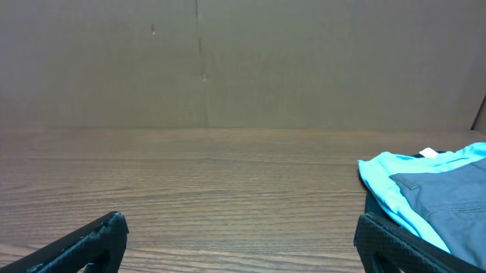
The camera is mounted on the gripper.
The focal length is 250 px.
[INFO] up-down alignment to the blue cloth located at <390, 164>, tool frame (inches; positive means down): +6.3
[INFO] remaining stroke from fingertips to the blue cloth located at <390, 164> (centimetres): 31.1
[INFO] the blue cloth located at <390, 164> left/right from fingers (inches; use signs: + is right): +10.6
